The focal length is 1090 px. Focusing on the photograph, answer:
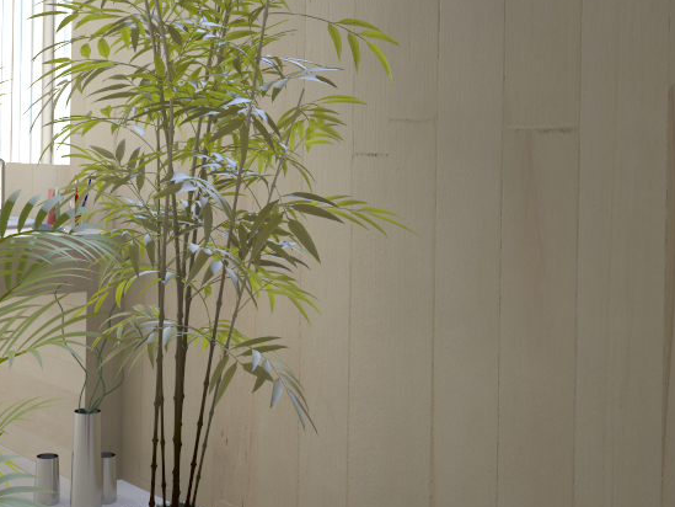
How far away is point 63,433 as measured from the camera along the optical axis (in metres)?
3.44

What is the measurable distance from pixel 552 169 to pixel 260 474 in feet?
4.01

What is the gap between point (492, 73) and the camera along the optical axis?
7.56 feet

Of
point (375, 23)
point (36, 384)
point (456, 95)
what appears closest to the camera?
point (456, 95)

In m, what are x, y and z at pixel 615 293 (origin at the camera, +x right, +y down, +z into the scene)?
(0.52, 0.07, 2.13)

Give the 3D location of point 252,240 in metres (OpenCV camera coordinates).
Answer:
(-0.17, -0.03, 2.15)

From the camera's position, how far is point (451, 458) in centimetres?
245

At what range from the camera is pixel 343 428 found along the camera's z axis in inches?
106

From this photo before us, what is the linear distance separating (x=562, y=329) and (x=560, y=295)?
0.21 ft

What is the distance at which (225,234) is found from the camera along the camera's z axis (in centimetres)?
241

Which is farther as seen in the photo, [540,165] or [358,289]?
[358,289]

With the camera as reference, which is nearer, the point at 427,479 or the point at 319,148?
the point at 427,479

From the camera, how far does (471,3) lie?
7.66ft

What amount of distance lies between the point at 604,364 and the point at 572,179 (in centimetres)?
36

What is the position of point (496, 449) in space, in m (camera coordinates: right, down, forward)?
(0.33, 0.40, 2.36)

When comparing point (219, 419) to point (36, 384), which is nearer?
point (219, 419)

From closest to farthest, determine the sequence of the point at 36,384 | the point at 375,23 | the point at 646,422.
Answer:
the point at 646,422 < the point at 375,23 < the point at 36,384

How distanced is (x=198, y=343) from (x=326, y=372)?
54 cm

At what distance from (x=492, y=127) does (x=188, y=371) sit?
128 centimetres

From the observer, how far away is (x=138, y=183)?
2.31m

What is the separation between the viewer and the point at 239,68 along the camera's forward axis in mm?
1975

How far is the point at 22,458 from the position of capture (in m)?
3.63

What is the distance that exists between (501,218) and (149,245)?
73 cm
